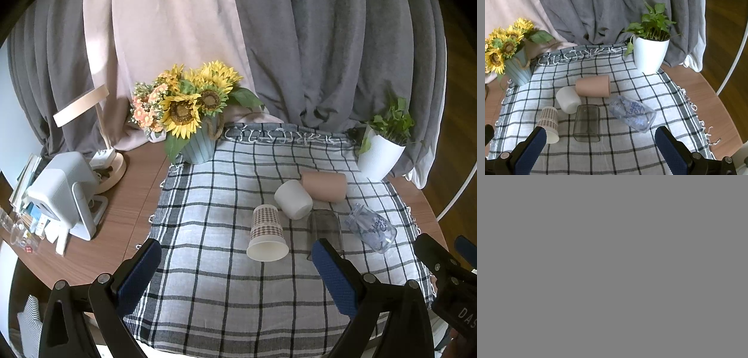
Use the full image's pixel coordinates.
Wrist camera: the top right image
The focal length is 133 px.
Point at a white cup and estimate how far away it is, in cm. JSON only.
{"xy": [568, 99], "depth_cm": 37.1}
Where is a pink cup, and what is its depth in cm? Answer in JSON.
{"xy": [592, 86], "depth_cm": 40.3}
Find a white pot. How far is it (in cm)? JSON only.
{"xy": [650, 53], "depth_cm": 42.7}
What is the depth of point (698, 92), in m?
0.421
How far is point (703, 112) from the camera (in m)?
0.356
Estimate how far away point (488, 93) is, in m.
0.518
